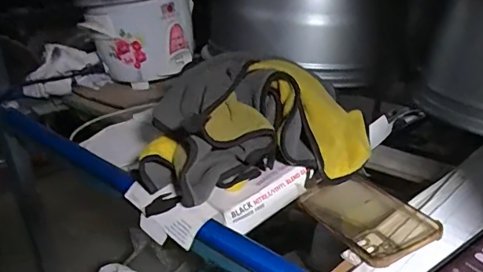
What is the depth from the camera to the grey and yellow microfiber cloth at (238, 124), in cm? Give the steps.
Opposite edges: (137, 162), (366, 121)
Physical span parallel to the image plane ≈ 26.9 cm
Apparent span = √((366 - 137)² + (162 - 121)²) = 233 px
Focal length ≈ 440 px
Depth = focal length × physical span / apparent span = 440 × 26.9 / 233 = 50.8 cm
